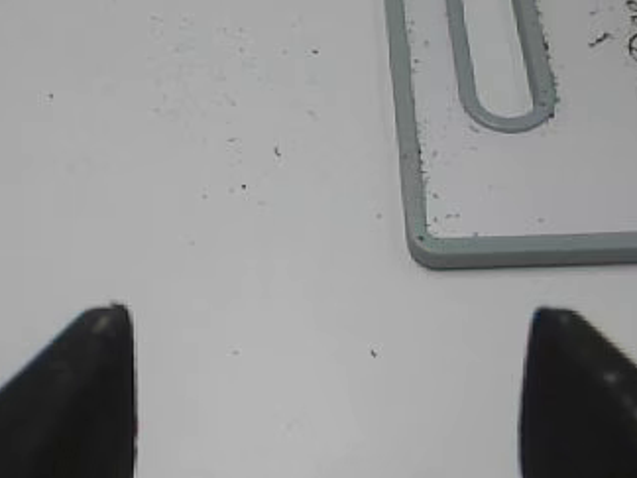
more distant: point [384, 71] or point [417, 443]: point [384, 71]
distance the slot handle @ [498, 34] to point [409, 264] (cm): 12.1
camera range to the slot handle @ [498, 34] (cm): 42.2
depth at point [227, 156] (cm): 39.8
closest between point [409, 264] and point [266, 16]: point [409, 264]
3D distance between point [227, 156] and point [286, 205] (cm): 3.5
